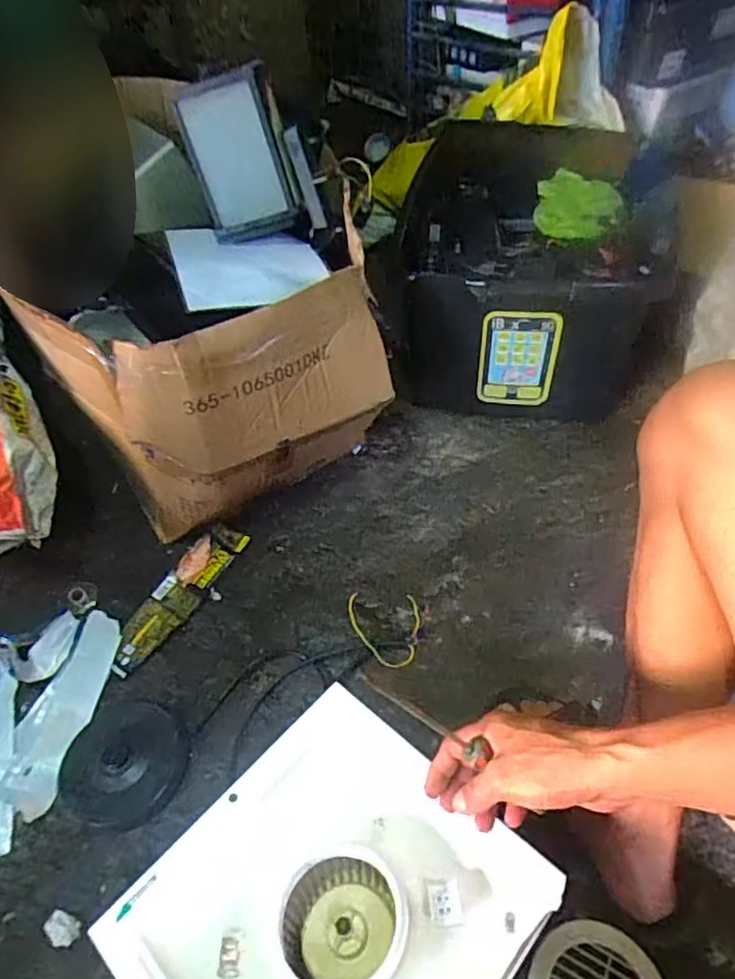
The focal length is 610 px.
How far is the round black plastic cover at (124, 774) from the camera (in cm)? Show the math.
Opposite edges: (60, 768), (188, 767)
Physical span: about 15.3 cm
Span in pixels = sqrt((188 - 60)^2 + (768 - 767)^2) = 128 px
Distance from the camera = focal length * physical span / span in pixels = 610 * 15.3 / 128 = 72.9 cm
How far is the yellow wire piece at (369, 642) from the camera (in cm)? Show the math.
Opposite edges: (408, 594), (407, 666)
Physical span: about 9.7 cm
Span in pixels = sqrt((408 - 407)^2 + (666 - 594)^2) = 72 px
Distance from the camera = focal length * physical span / span in pixels = 610 * 9.7 / 72 = 82.2 cm
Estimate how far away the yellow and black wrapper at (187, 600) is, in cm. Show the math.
Opposite edges: (234, 530), (115, 673)
Physical span: about 27.1 cm
Span in pixels = sqrt((234 - 115)^2 + (673 - 530)^2) = 186 px
Distance from the camera = focal length * physical span / span in pixels = 610 * 27.1 / 186 = 88.9 cm
